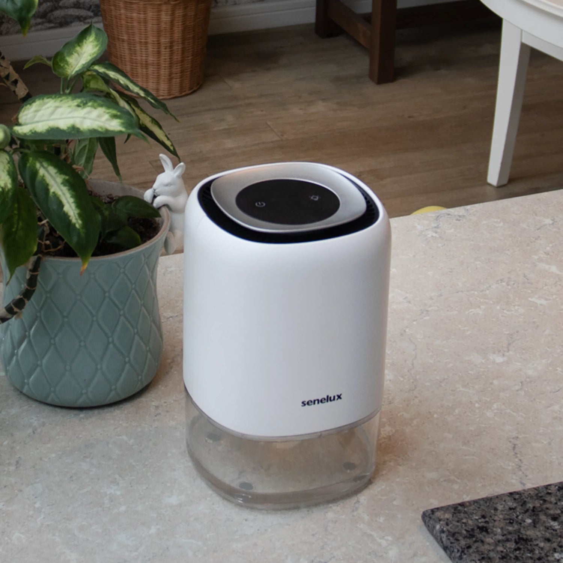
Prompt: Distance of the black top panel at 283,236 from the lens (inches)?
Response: The depth at the black top panel at 283,236 is 35.0 inches.

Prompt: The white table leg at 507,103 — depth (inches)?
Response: The white table leg at 507,103 sits 109.4 inches from the camera.

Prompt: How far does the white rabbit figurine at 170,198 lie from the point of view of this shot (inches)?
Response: The range from the camera to the white rabbit figurine at 170,198 is 42.9 inches.

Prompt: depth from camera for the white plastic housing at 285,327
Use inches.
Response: The depth at the white plastic housing at 285,327 is 35.4 inches.

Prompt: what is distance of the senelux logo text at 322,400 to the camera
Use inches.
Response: From the viewpoint of this photo, the senelux logo text at 322,400 is 36.9 inches away.

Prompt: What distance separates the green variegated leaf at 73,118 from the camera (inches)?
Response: The camera is separated from the green variegated leaf at 73,118 by 35.1 inches.

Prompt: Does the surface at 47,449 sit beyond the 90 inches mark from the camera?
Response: No

